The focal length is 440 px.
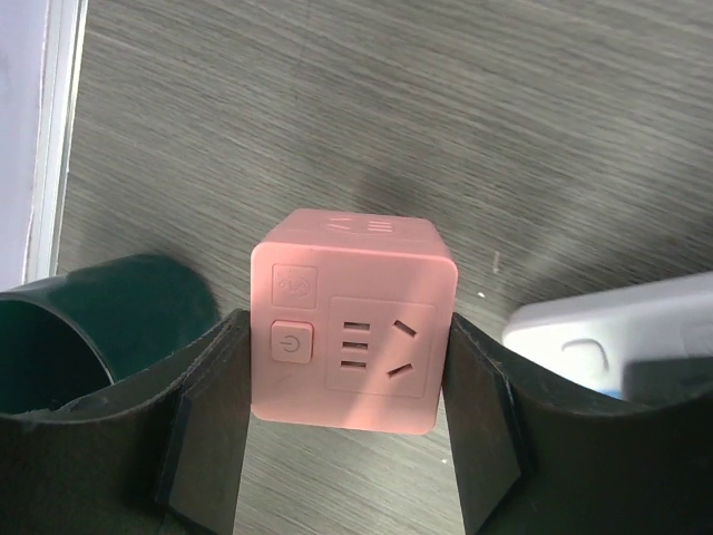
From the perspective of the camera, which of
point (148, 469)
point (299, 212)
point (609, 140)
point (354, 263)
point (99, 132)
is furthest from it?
point (99, 132)

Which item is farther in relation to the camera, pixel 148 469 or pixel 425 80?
pixel 425 80

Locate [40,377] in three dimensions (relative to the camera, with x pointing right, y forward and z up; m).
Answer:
(-0.160, 0.218, -0.054)

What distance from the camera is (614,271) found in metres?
0.20

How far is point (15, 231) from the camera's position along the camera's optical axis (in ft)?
0.95

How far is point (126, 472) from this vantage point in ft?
0.20

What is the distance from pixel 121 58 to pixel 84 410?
0.22m

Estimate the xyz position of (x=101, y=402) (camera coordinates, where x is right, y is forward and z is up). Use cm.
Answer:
(-4.4, 7.4, -2.3)

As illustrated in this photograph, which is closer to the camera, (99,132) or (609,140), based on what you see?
(609,140)

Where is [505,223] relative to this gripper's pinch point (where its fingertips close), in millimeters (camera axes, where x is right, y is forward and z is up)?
(72, 53, 40)

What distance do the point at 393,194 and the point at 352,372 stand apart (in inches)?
4.33

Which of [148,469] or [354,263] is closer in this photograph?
[148,469]

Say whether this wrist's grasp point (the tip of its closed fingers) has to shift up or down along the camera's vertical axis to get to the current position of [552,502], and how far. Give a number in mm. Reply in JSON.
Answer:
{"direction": "down", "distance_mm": 18}

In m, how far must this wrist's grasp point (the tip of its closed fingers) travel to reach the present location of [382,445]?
0.14

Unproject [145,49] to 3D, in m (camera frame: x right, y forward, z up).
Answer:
(-0.109, 0.223, 0.114)

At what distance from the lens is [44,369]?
220mm

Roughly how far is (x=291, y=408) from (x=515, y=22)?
6.85 inches

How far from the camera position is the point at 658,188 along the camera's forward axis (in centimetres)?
18.3

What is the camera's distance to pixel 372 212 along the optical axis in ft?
0.71

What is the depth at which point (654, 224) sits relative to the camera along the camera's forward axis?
0.19 m

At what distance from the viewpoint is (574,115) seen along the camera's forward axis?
18.3cm

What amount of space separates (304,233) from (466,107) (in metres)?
0.11

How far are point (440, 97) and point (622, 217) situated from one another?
9.6cm

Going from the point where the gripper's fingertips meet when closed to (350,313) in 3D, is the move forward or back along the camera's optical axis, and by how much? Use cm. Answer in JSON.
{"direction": "back", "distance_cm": 2.8}

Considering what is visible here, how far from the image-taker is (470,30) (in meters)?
0.18

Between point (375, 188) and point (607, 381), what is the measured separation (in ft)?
0.43

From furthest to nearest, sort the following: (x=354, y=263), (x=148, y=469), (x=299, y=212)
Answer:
(x=299, y=212), (x=354, y=263), (x=148, y=469)
